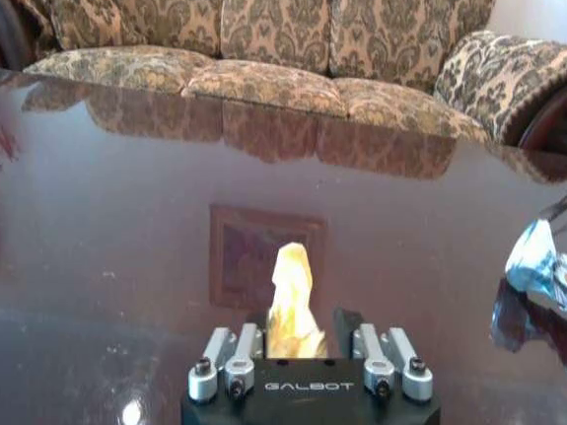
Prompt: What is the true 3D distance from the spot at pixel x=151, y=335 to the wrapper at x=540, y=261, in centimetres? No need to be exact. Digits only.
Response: 37

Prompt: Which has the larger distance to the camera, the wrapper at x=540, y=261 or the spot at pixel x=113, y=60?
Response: spot at pixel x=113, y=60

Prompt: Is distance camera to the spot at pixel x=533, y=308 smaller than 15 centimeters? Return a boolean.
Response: False

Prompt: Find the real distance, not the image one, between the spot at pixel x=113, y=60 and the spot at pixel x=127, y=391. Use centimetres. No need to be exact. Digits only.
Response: 113

